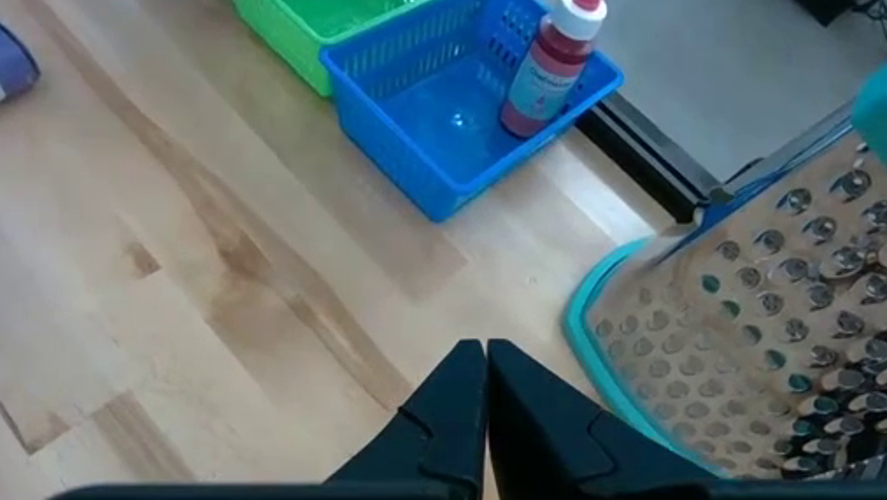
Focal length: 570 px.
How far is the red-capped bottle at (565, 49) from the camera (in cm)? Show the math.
Physical size ≈ 3.1 cm
Opposite edges: (537, 35), (587, 60)
Size in pixels = √((587 - 537)² + (60 - 35)²) = 56 px
Distance from the camera = focal length × physical size / size in pixels = 570 × 3.1 / 56 = 31.6 cm
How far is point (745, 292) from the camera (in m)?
0.224
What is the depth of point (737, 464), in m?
0.272
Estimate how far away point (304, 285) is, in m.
0.298
